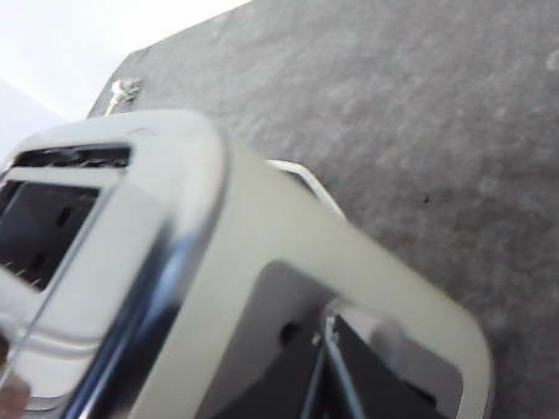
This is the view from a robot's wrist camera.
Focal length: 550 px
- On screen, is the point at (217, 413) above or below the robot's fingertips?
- Below
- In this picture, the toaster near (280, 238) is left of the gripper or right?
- Left
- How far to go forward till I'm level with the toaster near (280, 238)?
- 0.042 meters
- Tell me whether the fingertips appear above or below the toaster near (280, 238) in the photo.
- Below
